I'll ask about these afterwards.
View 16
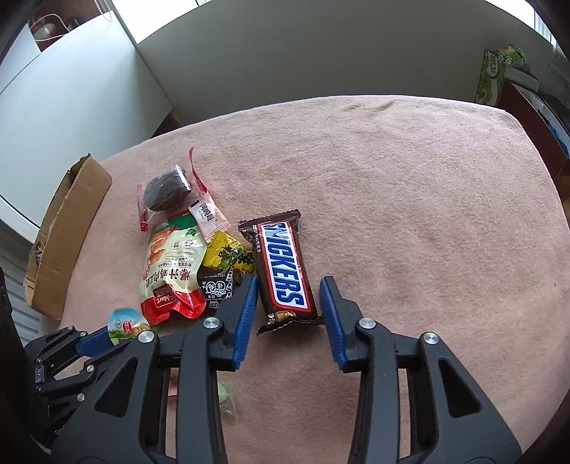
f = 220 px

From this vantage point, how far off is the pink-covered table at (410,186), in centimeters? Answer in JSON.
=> {"result_cm": 13.9}
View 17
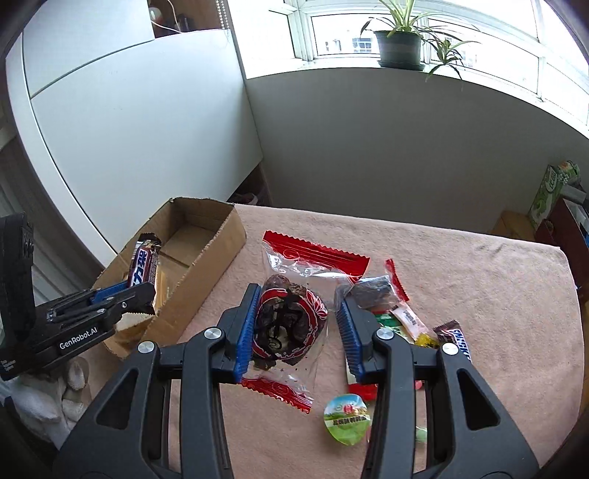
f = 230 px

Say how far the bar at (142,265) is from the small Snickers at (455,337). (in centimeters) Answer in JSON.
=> {"result_cm": 31.1}
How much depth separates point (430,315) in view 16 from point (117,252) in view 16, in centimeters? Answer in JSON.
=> {"result_cm": 9.3}
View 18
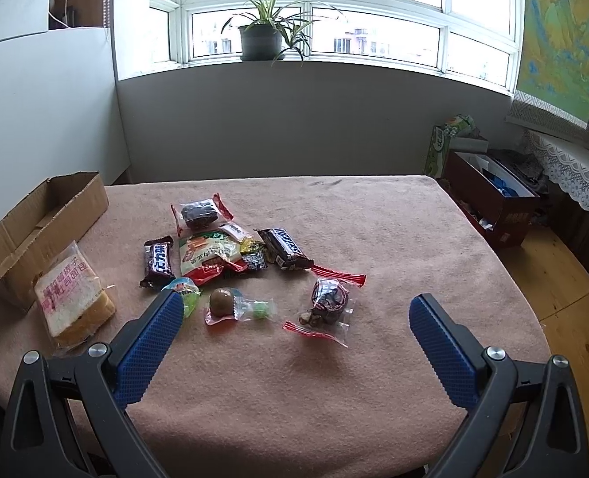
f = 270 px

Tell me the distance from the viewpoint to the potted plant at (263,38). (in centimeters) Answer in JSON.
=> {"result_cm": 64.6}
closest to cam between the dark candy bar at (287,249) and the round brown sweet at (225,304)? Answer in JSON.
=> {"result": "round brown sweet"}
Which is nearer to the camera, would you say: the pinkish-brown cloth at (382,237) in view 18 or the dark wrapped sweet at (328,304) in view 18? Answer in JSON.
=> {"result": "dark wrapped sweet"}
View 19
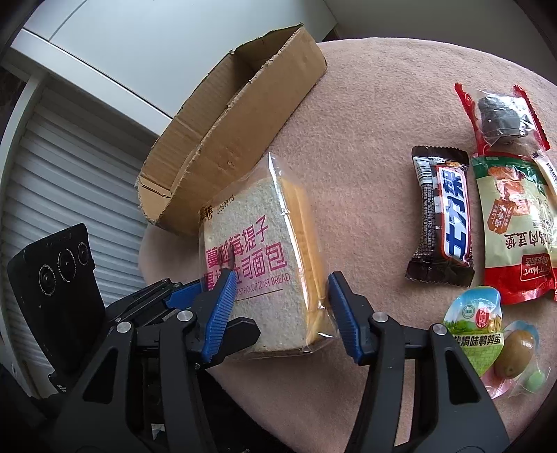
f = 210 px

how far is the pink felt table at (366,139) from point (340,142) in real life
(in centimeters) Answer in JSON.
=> {"result_cm": 2.2}
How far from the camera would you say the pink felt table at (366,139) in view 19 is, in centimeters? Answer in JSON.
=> {"result_cm": 15.0}
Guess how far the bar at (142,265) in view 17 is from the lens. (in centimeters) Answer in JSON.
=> {"result_cm": 17.4}
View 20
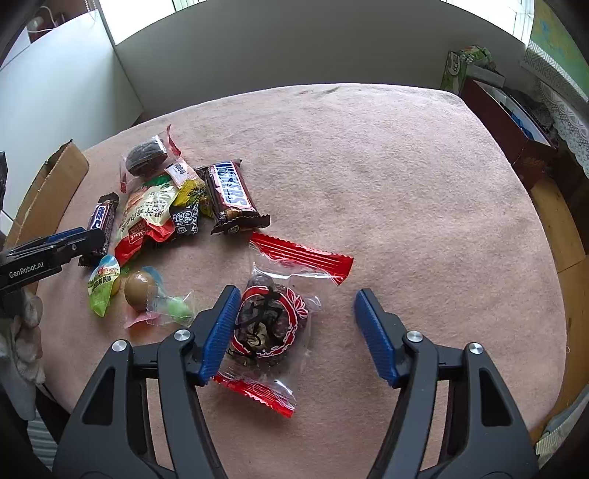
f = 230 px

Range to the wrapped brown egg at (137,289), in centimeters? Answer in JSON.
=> {"result_cm": 12.0}
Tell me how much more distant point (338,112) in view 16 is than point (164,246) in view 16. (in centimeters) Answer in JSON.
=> {"result_cm": 3.9}
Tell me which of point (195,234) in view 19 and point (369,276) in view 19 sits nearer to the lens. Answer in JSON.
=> {"result": "point (369,276) in view 19"}
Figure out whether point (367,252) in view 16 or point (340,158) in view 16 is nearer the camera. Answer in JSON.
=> {"result": "point (367,252) in view 16"}
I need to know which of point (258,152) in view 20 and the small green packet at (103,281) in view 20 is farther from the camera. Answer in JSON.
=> {"result": "point (258,152) in view 20"}
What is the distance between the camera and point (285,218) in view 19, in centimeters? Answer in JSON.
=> {"result_cm": 10.9}
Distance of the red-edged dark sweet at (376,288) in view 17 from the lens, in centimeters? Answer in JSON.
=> {"result_cm": 22.2}
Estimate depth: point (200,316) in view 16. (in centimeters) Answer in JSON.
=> {"result_cm": 12.8}
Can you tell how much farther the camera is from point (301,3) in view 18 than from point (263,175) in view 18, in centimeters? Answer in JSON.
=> {"result_cm": 14.3}
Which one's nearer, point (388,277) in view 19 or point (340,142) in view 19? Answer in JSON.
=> {"result": "point (388,277) in view 19"}
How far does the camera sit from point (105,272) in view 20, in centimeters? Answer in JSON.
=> {"result_cm": 12.7}
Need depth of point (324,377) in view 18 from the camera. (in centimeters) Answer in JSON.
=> {"result_cm": 19.9}
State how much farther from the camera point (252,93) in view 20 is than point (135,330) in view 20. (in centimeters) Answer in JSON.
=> {"result_cm": 14.0}
